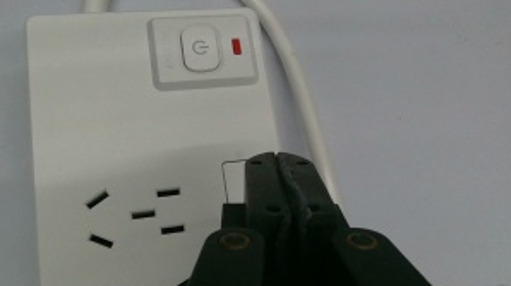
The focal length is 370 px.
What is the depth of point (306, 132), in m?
0.152
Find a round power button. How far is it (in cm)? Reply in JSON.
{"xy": [199, 48], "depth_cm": 13.6}
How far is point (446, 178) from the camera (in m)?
0.172
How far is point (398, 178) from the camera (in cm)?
16.8
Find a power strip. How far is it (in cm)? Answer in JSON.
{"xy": [119, 131], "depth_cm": 12.8}
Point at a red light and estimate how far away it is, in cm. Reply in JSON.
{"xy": [235, 47], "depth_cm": 13.9}
